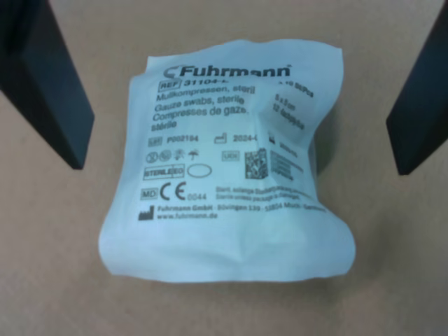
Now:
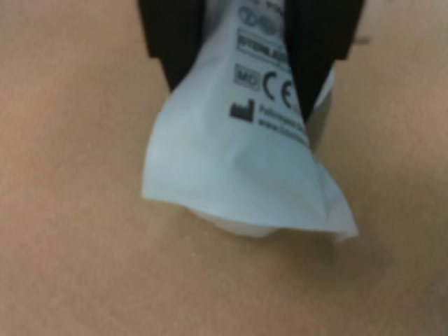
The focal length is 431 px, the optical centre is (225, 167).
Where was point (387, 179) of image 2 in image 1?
[350, 201]
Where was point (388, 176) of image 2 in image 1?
[351, 198]
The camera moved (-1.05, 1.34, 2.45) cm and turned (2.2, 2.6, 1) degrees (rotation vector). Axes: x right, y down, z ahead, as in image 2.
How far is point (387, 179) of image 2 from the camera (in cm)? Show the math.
In image 1: (350, 201)
Lens distortion: small
Corrected for the turn = (350, 201) rotated by (-2.2, -2.6, -1) degrees = (330, 215)
Shift in x = 330 - 387 = -57 px
Pixels from centre = 330 - 225 = 105 px
Depth = (focal length * move right - pixels from centre * move ahead) / shift = (431 * (-1.05) - 105 * 2.45) / (-57) = (-452.55 - 257.25) / (-57) = -709.8 / (-57) = 12.5 cm
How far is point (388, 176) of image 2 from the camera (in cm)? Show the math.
In image 1: (351, 198)
Lens distortion: small
Corrected for the turn = (351, 198) rotated by (-2.2, -2.6, -1) degrees = (331, 212)
Shift in x = 331 - 388 = -57 px
Pixels from centre = 331 - 225 = 106 px
Depth = (focal length * move right - pixels from centre * move ahead) / shift = (431 * (-1.05) - 106 * 2.45) / (-57) = (-452.55 - 259.7) / (-57) = -712.25 / (-57) = 12.5 cm
